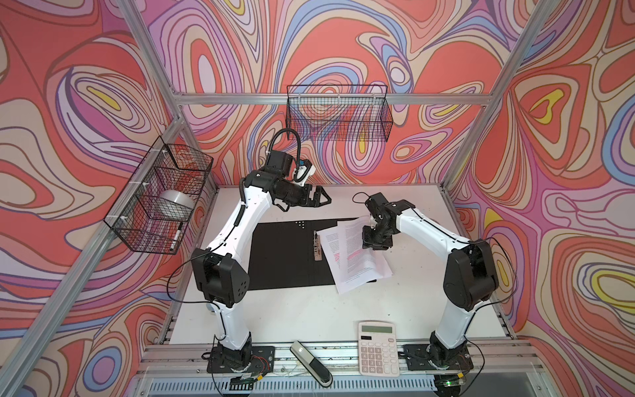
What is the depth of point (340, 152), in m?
1.139
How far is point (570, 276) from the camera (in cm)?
64.7
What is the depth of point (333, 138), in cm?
109.6
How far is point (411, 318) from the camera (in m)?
0.828
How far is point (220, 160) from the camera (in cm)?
115.6
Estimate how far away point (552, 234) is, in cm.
69.5
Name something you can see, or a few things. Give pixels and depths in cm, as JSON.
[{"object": "white desk calculator", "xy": [378, 354], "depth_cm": 73.9}]
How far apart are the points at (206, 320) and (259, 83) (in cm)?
86.3
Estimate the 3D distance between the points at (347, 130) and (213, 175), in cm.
69.3
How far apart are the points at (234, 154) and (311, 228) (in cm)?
50.2
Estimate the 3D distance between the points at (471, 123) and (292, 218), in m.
0.874
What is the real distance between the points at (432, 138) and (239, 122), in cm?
84.8
